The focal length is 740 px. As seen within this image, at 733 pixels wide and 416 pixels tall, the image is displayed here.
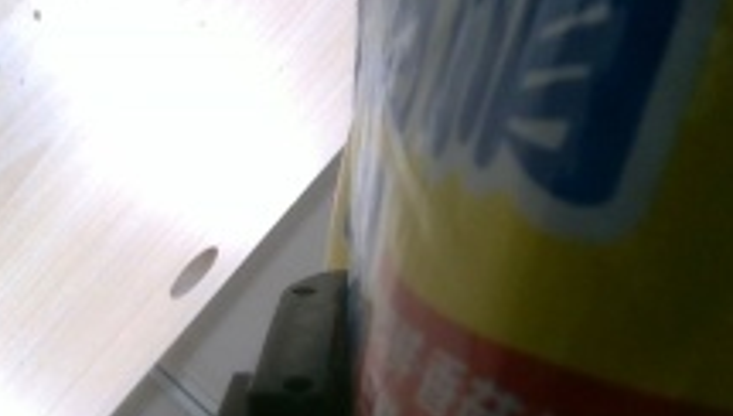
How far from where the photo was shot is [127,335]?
43.5 cm

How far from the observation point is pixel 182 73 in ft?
1.05

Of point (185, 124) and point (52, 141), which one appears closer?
point (52, 141)

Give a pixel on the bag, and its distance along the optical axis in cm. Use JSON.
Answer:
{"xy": [710, 298], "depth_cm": 4.8}

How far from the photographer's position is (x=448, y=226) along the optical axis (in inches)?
2.23

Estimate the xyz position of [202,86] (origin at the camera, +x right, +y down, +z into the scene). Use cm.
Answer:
(-7.3, -5.3, 33.8)

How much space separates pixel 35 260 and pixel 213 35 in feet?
0.40

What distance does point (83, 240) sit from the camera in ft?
1.09

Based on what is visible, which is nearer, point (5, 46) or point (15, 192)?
point (5, 46)

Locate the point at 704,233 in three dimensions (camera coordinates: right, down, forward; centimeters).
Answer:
(2.2, 0.2, 4.7)

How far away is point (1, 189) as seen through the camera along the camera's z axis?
26.7 centimetres

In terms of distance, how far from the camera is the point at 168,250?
41.0 centimetres

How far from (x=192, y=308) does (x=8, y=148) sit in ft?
0.83

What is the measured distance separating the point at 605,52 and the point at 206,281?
46.2 centimetres

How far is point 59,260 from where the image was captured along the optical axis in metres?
0.33

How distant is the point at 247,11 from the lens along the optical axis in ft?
1.09

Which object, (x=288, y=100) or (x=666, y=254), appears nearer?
(x=666, y=254)
